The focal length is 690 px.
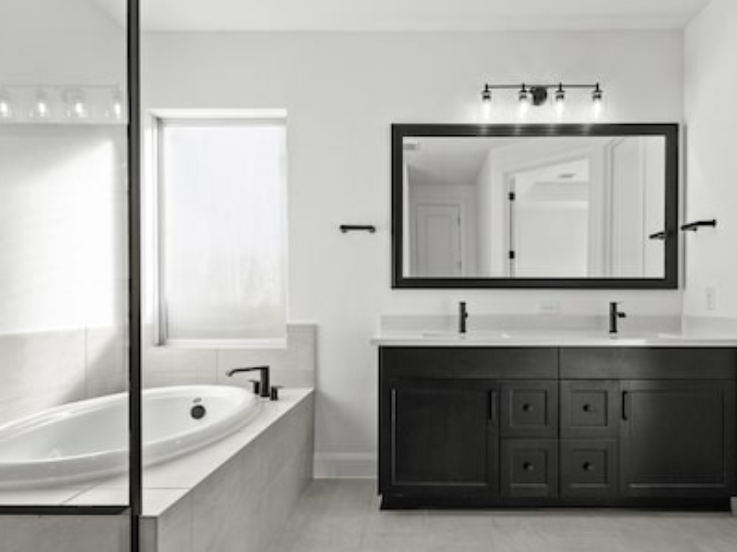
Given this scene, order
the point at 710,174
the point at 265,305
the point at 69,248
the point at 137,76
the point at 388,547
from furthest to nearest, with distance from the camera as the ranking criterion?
the point at 265,305 > the point at 710,174 > the point at 388,547 > the point at 137,76 > the point at 69,248

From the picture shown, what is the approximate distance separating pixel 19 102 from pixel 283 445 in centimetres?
199

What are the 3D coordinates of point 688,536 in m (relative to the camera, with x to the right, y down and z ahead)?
(1.29, 1.05, 2.66)

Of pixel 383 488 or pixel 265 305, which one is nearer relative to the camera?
pixel 383 488

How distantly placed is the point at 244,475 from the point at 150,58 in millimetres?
2505

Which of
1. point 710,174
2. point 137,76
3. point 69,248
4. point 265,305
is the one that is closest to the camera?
point 69,248

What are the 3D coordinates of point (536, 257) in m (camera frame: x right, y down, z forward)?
(0.90, -0.10, 3.63)

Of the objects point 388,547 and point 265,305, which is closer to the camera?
point 388,547

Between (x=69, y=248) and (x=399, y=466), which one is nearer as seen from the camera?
(x=69, y=248)

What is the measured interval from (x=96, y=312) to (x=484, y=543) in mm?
1805

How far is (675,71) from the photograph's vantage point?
11.7 ft

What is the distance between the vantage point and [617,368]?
2.97 m

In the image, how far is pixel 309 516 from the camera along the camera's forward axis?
3.00 m

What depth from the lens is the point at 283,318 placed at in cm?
389

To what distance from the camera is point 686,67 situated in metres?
3.55

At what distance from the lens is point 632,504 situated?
9.73 ft

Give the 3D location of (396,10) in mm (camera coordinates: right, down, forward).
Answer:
(144, -1323, 3481)

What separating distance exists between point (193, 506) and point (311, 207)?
2.19 m

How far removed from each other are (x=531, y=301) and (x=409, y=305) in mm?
652

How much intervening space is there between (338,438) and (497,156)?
174cm

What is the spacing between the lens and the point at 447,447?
3010mm

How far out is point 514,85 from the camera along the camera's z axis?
3.64 metres

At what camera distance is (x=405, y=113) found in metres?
3.69
